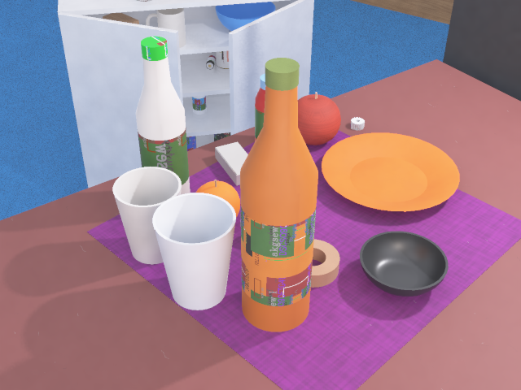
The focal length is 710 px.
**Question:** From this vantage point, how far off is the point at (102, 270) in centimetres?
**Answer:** 84.7

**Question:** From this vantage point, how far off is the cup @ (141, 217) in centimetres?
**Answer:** 79.8

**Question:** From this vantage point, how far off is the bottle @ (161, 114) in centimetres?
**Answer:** 84.5

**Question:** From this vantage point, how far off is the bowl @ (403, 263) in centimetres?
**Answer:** 85.3

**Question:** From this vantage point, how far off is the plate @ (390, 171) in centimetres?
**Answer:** 100.5

